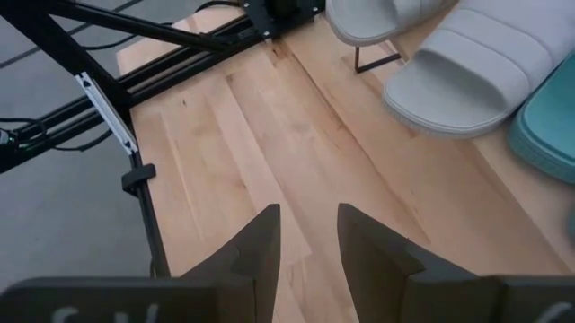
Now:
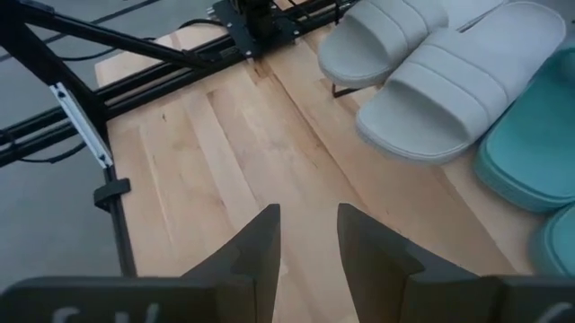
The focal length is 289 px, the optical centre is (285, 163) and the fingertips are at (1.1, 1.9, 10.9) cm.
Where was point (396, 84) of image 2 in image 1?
[426, 55]
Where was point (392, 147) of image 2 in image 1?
[423, 121]
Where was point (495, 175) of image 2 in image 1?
[533, 145]
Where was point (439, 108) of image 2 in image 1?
[475, 77]
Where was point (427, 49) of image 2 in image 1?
[460, 14]
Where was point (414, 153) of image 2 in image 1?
[447, 126]
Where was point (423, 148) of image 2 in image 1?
[457, 121]
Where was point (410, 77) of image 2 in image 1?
[442, 46]
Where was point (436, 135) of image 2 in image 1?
[470, 107]
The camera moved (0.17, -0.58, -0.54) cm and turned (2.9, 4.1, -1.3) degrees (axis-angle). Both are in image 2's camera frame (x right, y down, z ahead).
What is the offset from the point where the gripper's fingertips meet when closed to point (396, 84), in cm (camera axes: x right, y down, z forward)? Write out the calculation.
Same point in image 1: (426, 55)
Lens distortion: small
Without the rotation = (426, 55) rotated by (-2.9, -4.1, 1.3) degrees = (401, 77)
Shift in y = 77 − 84 = -7 px, too small to triangulate
Depth ≈ 27.8 cm
Right of the camera = (x − centre x) × depth ÷ focal length = (396 − 285) × 27.8 ÷ 289 = 10.7 cm
Down from the camera = (y − centre y) × depth ÷ focal length = (84 − 163) × 27.8 ÷ 289 = -7.6 cm
From the fingertips = (right, down, depth) − fingertips = (10.7, -7.6, 27.8) − (1.1, 1.9, 10.9) = (9.6, -9.5, 16.9) cm
Would the fingertips close on that exact spot? no
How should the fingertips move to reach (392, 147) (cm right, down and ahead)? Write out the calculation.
Same point in image 1: (423, 121)
Lens distortion: small
Without the rotation = (423, 121) rotated by (-2.9, -4.1, 1.3) degrees = (398, 140)
Shift in y = 140 − 147 = -7 px, too small to triangulate
Depth ≈ 25.9 cm
Right of the camera = (x − centre x) × depth ÷ focal length = (392 − 285) × 25.9 ÷ 289 = 9.6 cm
Down from the camera = (y − centre y) × depth ÷ focal length = (147 − 163) × 25.9 ÷ 289 = -1.4 cm
From the fingertips = (right, down, depth) − fingertips = (9.6, -1.4, 25.9) − (1.1, 1.9, 10.9) = (8.5, -3.3, 15.0) cm
Would the fingertips close on that exact spot? no
